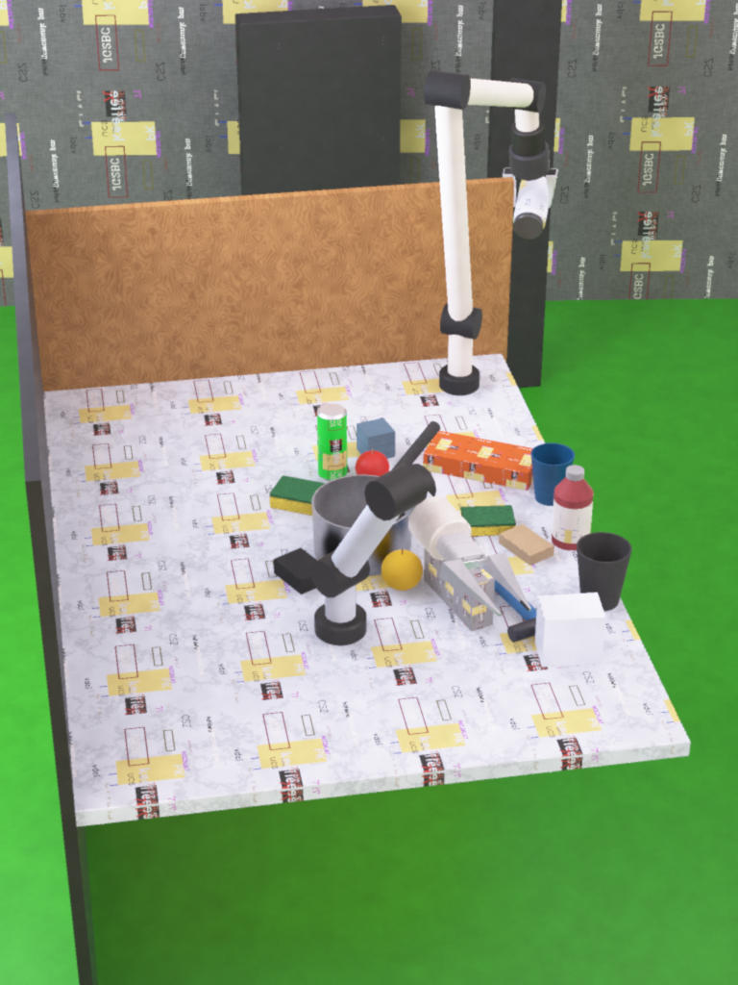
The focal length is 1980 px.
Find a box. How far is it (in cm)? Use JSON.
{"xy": [295, 569], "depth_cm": 325.0}
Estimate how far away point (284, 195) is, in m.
3.68
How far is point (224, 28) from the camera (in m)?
5.62
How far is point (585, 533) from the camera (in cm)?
334.3
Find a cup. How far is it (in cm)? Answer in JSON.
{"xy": [549, 469], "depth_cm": 341.8}
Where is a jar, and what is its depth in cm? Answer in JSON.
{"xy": [530, 209], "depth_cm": 403.8}
